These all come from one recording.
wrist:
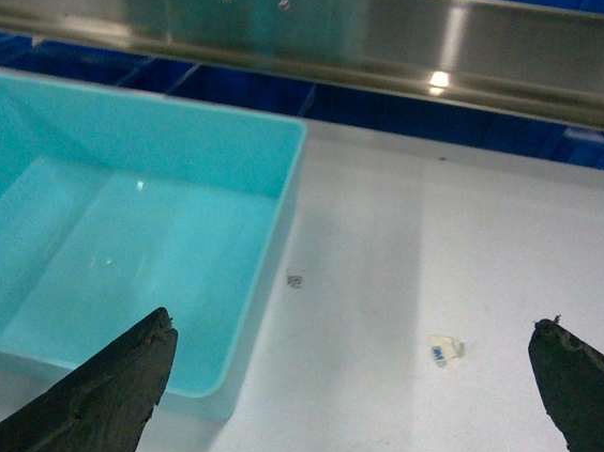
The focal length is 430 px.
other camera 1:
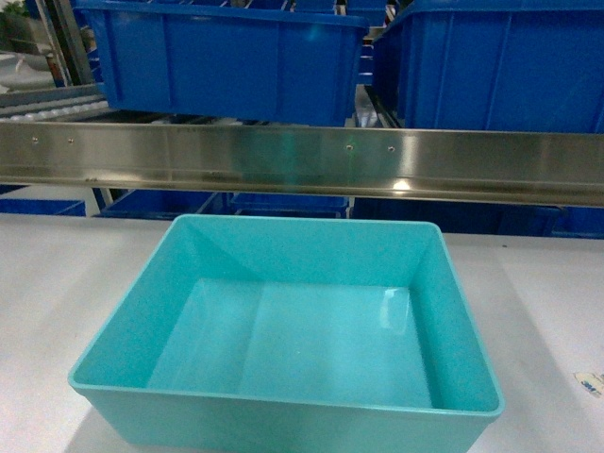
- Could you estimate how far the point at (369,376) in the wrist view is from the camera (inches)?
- I'd estimate 13.1 inches.
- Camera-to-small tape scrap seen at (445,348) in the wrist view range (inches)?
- Maybe 13.7 inches.
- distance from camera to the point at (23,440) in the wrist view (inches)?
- Maybe 2.5 inches.
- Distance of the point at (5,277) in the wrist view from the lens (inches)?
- 15.4 inches from the camera.
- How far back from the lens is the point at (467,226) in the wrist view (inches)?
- I'd say 17.2 inches.
